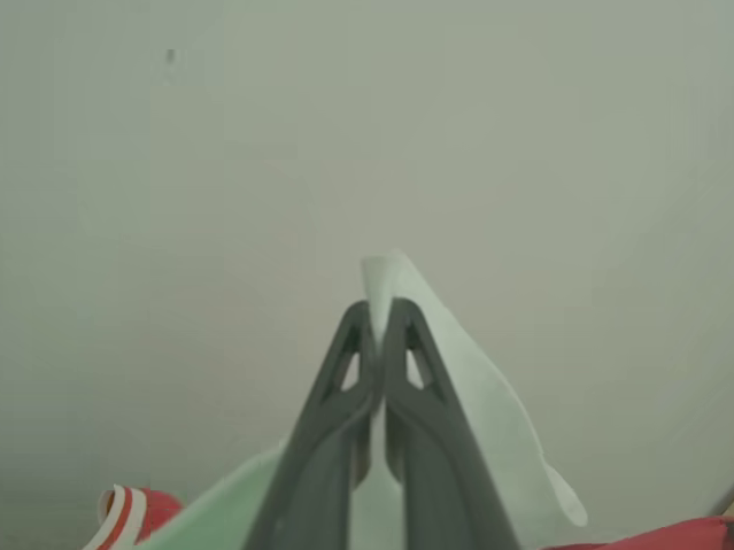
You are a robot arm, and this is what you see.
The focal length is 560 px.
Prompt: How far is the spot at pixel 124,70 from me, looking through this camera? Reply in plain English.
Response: The depth is 35.8 cm.

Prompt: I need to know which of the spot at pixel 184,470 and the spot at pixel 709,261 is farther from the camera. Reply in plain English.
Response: The spot at pixel 709,261.

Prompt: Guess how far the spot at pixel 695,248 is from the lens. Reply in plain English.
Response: The depth is 69.6 cm.

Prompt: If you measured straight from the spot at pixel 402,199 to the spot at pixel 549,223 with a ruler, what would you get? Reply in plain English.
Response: Roughly 17.8 cm.

